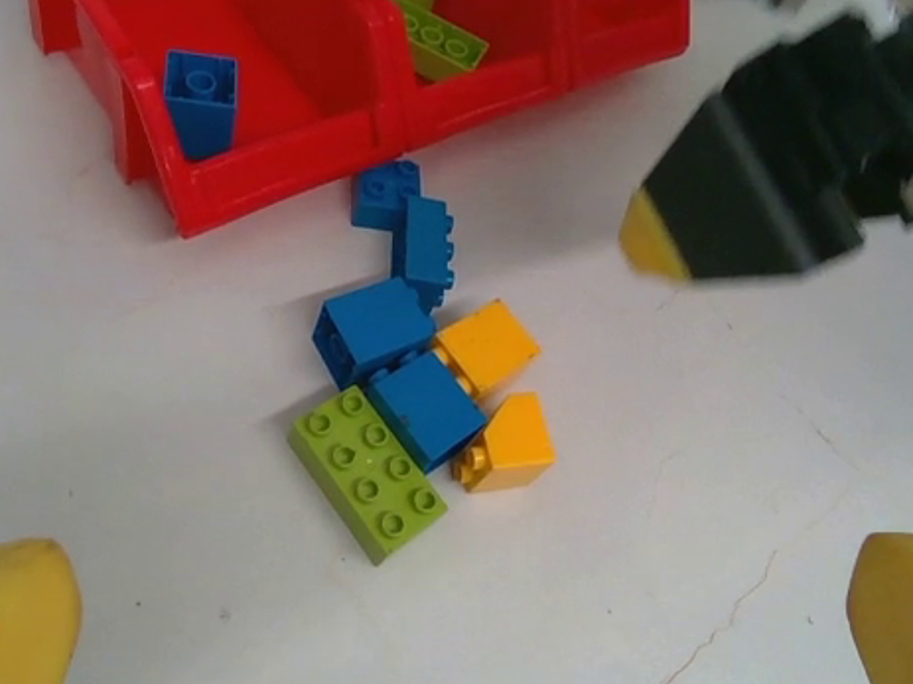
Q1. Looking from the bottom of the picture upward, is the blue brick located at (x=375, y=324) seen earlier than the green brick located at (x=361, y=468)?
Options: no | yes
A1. no

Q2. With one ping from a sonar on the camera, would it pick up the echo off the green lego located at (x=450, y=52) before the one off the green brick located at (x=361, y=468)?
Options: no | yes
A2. no

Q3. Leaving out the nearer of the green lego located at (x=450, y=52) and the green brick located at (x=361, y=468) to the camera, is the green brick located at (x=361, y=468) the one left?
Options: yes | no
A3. no

